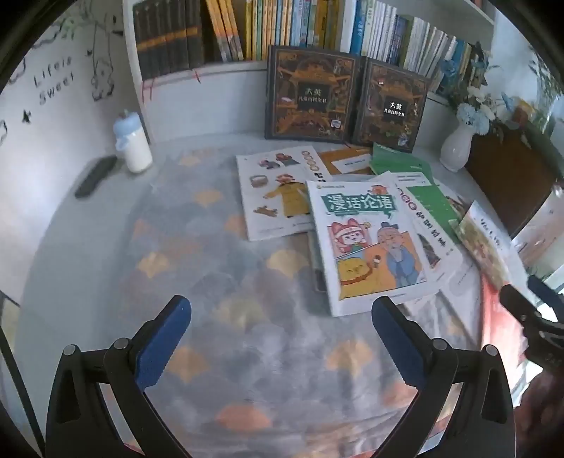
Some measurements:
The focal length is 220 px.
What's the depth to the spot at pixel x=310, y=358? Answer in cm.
Relative to the camera, the spot at pixel x=310, y=358 sits at a depth of 20.9 cm.
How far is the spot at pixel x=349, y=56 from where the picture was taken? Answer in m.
The spot at pixel x=349, y=56 sits 0.331 m from the camera.
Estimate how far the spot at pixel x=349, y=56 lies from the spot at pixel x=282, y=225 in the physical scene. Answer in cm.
The vector from the spot at pixel x=282, y=225 to the spot at pixel x=349, y=56 has a length of 39.6 cm.
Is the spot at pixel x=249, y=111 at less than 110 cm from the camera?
yes
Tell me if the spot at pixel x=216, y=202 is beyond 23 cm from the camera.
yes
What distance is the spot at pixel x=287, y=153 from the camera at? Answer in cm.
Looking through the camera, the spot at pixel x=287, y=153 is about 45.0 cm away.
